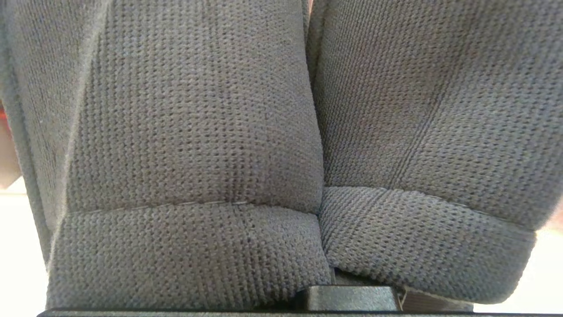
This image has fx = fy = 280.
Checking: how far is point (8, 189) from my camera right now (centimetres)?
around 81.5 cm

